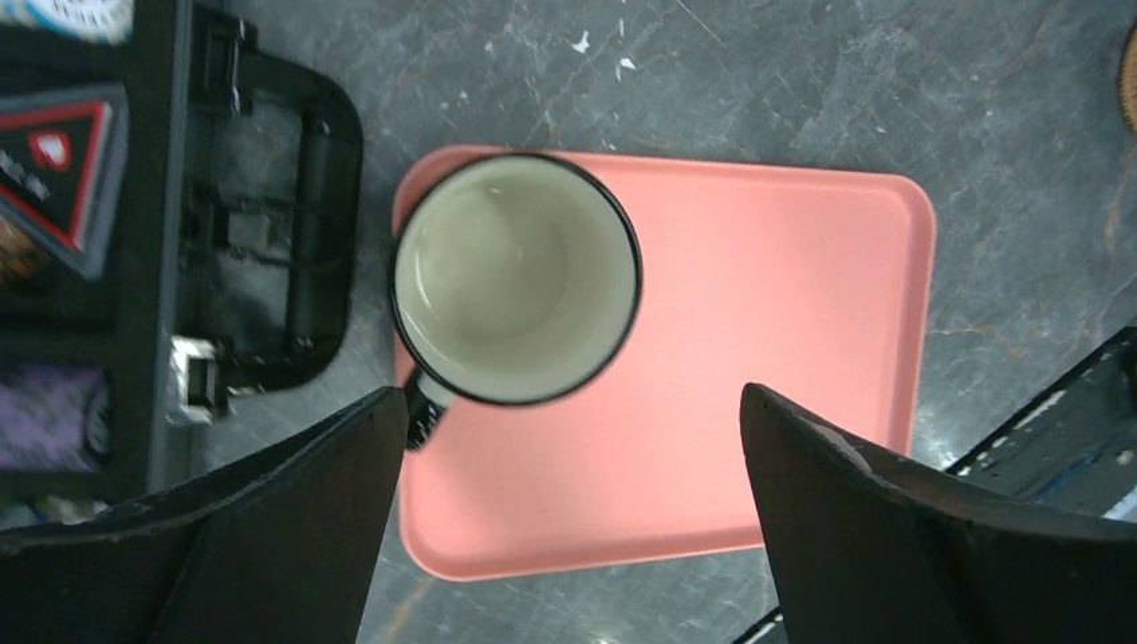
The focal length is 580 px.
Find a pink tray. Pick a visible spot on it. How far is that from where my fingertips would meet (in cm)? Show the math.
Where the fingertips would meet: at (569, 396), depth ≈ 14.9 cm
Pink tray: at (586, 482), depth ≈ 32.3 cm
Forward = object depth - fingertip depth = 32.3 - 14.9 = 17.4 cm
Right of the fingertips ≈ 0.7 cm
Down from the fingertips ≈ 7.0 cm
Straight-line distance = √(forward² + right² + down²) = √(17.4² + 0.7² + 7.0²) = 18.8 cm
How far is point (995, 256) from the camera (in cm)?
37.2
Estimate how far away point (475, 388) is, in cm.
20.6
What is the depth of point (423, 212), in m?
0.19
